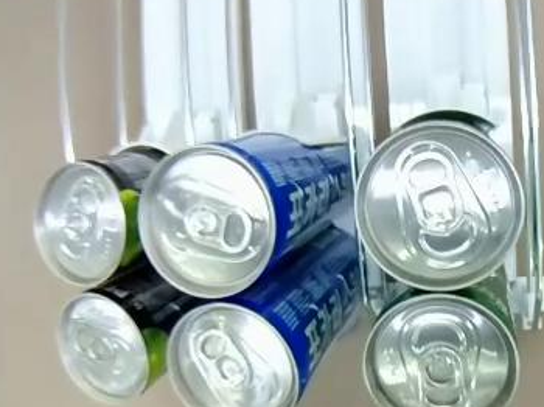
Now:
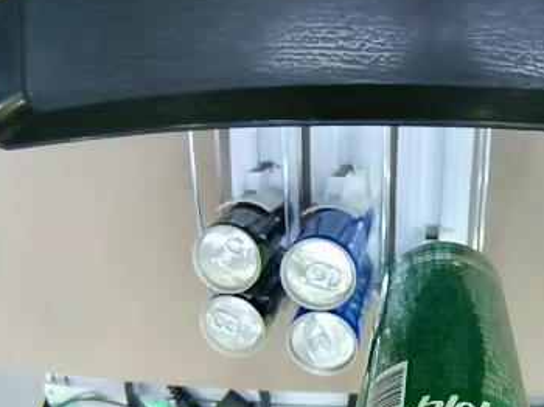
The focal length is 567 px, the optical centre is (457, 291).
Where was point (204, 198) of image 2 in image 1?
hidden
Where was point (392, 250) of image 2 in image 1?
hidden
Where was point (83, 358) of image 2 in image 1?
out of view
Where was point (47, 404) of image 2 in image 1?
out of view
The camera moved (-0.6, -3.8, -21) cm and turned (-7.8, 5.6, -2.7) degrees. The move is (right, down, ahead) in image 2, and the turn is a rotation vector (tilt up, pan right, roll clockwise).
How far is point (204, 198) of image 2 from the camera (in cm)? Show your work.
Same point in image 1: hidden, so can't triangulate
Estimated depth ≈ 48.9 cm
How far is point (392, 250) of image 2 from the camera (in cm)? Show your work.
Same point in image 1: hidden, so can't triangulate
Estimated depth ≈ 50.6 cm
